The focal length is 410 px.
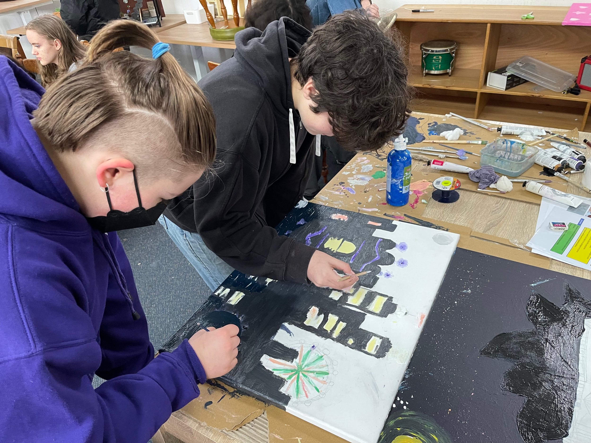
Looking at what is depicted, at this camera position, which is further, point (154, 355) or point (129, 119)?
point (154, 355)

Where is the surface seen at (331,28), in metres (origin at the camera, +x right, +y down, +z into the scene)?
(0.08, -0.43, 0.92)

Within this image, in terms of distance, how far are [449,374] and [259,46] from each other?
2.82 ft

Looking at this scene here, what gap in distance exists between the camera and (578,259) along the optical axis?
3.42ft

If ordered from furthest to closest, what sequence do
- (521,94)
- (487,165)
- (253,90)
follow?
(521,94) > (487,165) > (253,90)

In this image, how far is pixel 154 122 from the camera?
0.62m

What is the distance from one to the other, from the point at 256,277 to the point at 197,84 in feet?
1.62

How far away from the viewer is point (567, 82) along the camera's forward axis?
2.55 meters

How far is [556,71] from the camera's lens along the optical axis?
2.64 meters

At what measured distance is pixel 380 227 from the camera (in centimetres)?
119

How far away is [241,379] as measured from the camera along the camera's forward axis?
0.84 metres

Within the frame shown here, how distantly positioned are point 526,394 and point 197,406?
63 cm

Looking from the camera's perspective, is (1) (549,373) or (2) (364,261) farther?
(2) (364,261)

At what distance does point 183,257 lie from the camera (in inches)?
92.0

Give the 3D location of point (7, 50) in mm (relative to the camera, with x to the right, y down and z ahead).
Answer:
(-1903, -1130, 2699)

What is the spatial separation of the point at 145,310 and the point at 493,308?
1.62 m

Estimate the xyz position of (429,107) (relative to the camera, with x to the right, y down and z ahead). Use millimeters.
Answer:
(994, -847, 3039)

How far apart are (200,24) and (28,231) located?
3419 mm

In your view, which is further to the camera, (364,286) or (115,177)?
(364,286)

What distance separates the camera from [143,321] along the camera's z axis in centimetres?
100

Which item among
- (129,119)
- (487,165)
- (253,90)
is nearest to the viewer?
(129,119)

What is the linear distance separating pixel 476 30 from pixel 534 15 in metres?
0.48

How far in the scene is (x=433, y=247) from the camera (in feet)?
3.61
